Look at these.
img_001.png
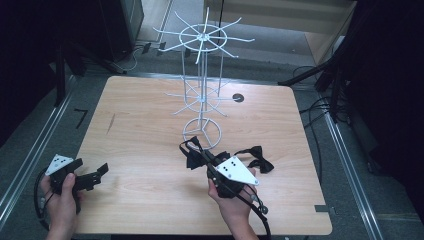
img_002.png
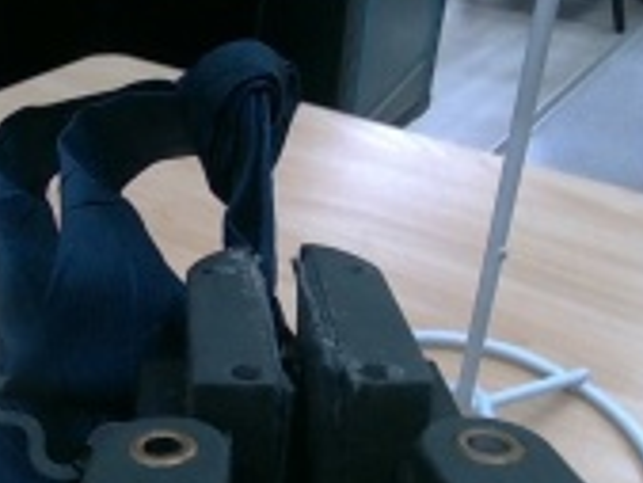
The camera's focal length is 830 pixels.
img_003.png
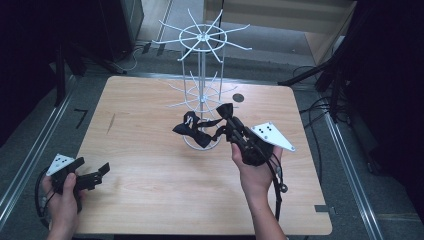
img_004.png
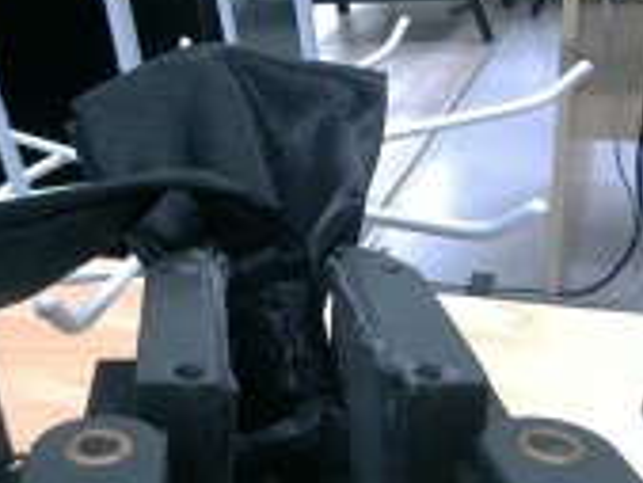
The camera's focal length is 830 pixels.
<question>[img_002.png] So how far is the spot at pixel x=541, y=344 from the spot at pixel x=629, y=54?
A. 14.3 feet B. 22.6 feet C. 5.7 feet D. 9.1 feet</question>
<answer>D</answer>
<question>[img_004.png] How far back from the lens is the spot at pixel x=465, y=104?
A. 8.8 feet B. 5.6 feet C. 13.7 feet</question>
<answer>A</answer>
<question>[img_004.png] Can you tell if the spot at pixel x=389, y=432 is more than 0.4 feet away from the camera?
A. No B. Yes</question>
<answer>A</answer>
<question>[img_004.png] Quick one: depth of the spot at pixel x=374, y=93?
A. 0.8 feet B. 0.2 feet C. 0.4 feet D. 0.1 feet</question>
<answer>C</answer>
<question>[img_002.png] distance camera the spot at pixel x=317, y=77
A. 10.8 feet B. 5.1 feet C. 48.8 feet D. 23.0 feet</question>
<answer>B</answer>
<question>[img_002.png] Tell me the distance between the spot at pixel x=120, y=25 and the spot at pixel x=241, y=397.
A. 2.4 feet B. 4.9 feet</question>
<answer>B</answer>
